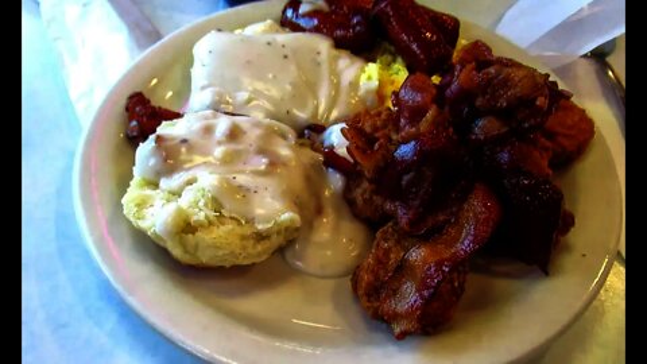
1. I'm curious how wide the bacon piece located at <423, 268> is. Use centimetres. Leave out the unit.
4.4
